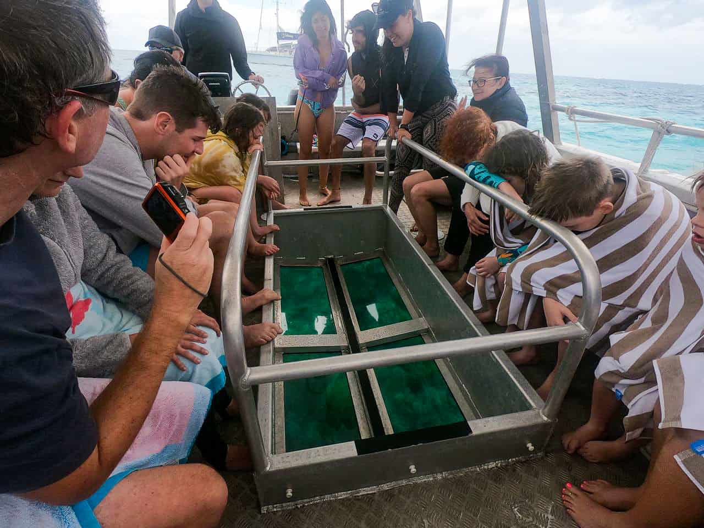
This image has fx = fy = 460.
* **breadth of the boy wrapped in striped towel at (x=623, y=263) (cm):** 56.7
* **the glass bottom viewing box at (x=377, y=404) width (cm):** 102.9
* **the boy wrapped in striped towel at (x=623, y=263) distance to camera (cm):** 166.3
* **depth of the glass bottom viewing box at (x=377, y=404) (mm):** 1906
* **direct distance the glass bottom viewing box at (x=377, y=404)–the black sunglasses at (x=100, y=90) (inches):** 58.7
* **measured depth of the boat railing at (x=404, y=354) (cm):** 111.2
